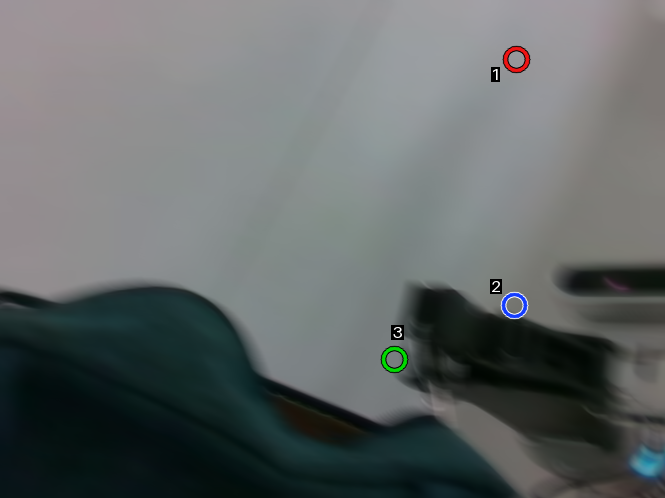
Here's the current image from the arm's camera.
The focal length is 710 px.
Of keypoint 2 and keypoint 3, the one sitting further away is keypoint 2.
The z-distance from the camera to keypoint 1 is 0.894 metres.
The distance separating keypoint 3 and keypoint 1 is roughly 0.425 metres.
